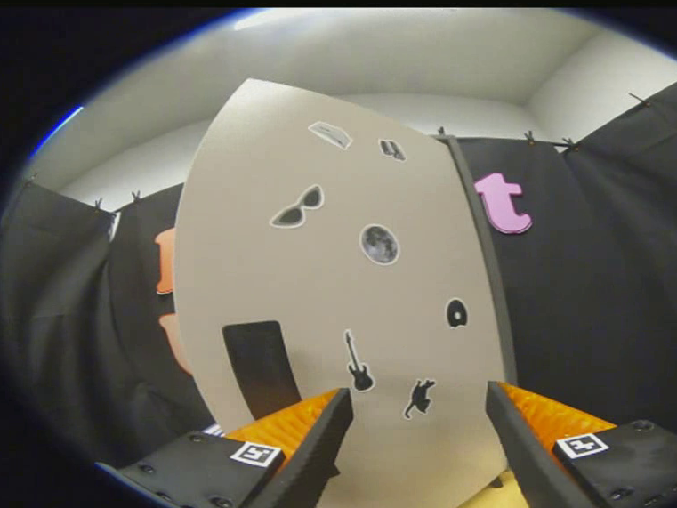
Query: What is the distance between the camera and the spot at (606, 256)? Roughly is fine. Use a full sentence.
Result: The camera sees the spot at (606, 256) at a depth of 75 centimeters.
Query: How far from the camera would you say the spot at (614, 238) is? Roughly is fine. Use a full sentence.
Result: The distance from the camera to the spot at (614, 238) is 72 centimeters.
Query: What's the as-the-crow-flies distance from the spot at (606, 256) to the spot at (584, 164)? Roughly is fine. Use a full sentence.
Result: The Euclidean distance from the spot at (606, 256) to the spot at (584, 164) measures 46 centimeters.
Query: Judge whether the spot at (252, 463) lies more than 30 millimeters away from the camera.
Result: Yes
